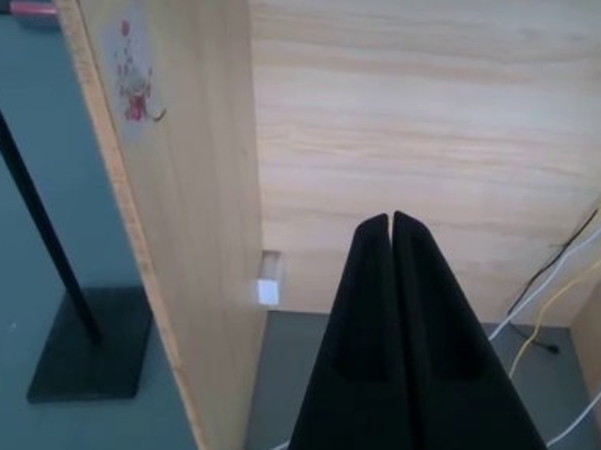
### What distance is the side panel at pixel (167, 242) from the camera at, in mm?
Somewhere near 493mm.

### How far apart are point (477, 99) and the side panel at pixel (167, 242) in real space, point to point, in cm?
roughly 57.2cm

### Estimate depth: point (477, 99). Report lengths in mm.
Estimated at 836mm.

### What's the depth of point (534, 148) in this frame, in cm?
Around 88.7cm.

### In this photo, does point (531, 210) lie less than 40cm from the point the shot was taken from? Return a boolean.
False

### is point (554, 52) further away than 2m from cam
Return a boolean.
False

